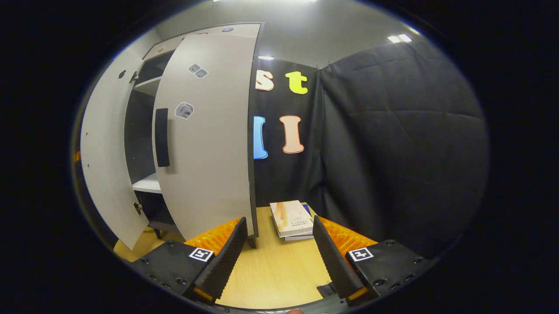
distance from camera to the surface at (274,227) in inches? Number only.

28.1

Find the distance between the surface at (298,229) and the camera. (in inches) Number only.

22.6

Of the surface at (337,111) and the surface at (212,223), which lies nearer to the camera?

surface at (212,223)

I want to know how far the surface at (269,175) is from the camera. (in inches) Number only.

39.9

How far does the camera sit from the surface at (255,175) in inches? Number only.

38.1

